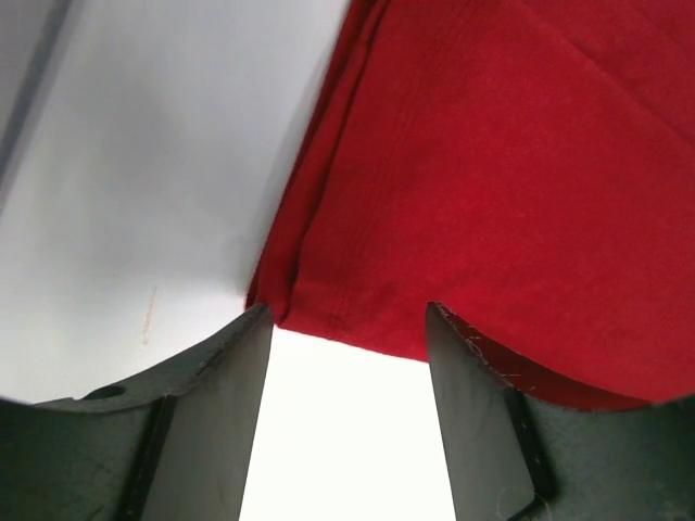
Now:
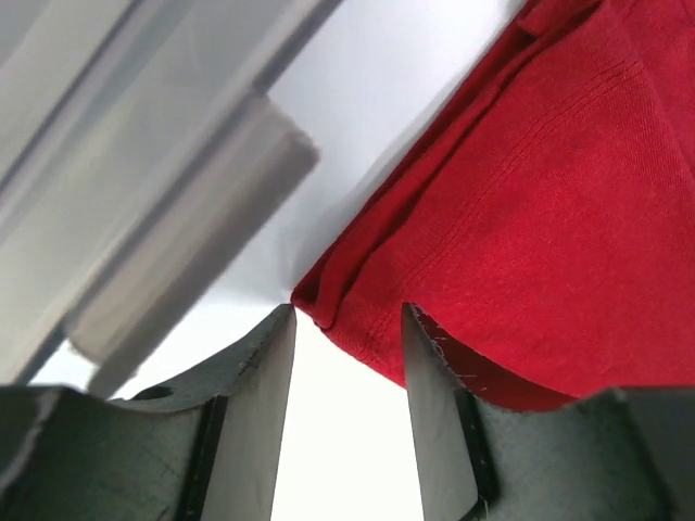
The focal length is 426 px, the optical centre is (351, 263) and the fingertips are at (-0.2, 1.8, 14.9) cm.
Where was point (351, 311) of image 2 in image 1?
[305, 297]
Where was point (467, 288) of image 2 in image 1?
[412, 243]
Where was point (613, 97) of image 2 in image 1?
[479, 19]
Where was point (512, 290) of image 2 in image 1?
[459, 233]
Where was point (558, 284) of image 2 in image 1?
[506, 214]
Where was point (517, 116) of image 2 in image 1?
[395, 67]
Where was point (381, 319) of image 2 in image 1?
[341, 297]
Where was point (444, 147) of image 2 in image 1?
[334, 120]
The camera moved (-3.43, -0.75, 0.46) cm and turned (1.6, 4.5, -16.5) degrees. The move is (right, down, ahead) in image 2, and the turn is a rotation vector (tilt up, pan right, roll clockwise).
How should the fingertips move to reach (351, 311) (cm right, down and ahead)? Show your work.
Match in image 1: (305, 297)
Lens distortion: small
Without the rotation = (305, 297) rotated by (-1.6, -4.5, 16.5) degrees = (261, 290)
Shift in x = 261 - 351 = -90 px
Pixels from centre = 261 - 351 = -90 px
Depth = (focal length * move right - pixels from centre * move ahead) / shift = (426 * (-3.43) - (-90) * 0.46) / (-90) = (-1461.18 - (-41.4)) / (-90) = -1419.78 / (-90) = 15.8 cm
Right of the camera = (x - centre x) * depth / focal length = (351 - 351) * 15.8 / 426 = 0.0 cm
Down from the camera = (y - centre y) * depth / focal length = (311 - 263) * 15.8 / 426 = 1.8 cm
From the fingertips = (right, down, depth) - fingertips = (0.0, 1.8, 15.8) - (-0.2, 1.8, 14.9) = (0.2, 0.0, 0.9) cm
Between the fingers? maybe
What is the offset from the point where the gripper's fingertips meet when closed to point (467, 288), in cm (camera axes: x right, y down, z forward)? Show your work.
Match in image 1: (412, 243)
Lens distortion: small
Without the rotation = (412, 243) rotated by (-1.6, -4.5, 16.5) degrees = (380, 268)
Shift in x = 380 - 467 = -87 px
Pixels from centre = 380 - 351 = 29 px
Depth = (focal length * move right - pixels from centre * move ahead) / shift = (426 * (-3.43) - 29 * 0.46) / (-87) = (-1461.18 - 13.34) / (-87) = -1474.52 / (-87) = 16.9 cm
Right of the camera = (x - centre x) * depth / focal length = (467 - 351) * 16.9 / 426 = 4.6 cm
Down from the camera = (y - centre y) * depth / focal length = (288 - 263) * 16.9 / 426 = 1.0 cm
From the fingertips = (right, down, depth) - fingertips = (4.6, 1.0, 16.9) - (-0.2, 1.8, 14.9) = (4.8, -0.8, 2.0) cm
Between the fingers? no
